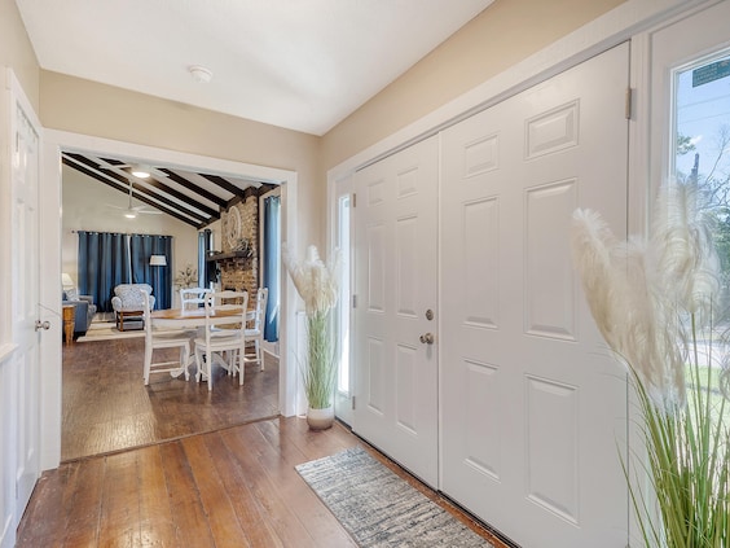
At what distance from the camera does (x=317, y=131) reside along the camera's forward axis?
123 inches

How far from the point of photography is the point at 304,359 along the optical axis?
307 centimetres

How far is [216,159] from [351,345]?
5.65 feet

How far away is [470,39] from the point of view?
5.94 feet

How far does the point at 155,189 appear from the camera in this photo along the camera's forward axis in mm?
8460

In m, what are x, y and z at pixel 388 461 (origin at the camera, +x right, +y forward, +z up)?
(0.15, 2.35, -1.20)

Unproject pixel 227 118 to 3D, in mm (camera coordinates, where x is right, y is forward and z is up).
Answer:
(-1067, 2794, 1196)

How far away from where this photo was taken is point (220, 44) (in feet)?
6.52

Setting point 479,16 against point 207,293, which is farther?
point 207,293

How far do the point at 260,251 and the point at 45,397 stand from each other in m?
3.71

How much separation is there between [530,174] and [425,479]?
5.59 ft

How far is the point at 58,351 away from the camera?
222cm

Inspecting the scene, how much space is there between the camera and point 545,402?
1.50 meters

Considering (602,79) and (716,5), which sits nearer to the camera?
(716,5)

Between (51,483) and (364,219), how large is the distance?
2.47 m

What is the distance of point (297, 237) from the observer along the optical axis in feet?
10.1

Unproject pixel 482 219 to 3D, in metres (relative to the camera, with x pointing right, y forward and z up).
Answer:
(0.55, 1.75, 0.26)

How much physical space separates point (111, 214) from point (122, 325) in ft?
11.0

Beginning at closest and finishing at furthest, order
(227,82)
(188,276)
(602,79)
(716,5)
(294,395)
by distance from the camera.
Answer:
(716,5), (602,79), (227,82), (294,395), (188,276)

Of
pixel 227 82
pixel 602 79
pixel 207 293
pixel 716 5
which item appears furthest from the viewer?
pixel 207 293

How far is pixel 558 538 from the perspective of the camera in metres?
1.45

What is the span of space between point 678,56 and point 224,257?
21.5ft

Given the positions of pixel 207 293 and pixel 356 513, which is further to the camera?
pixel 207 293
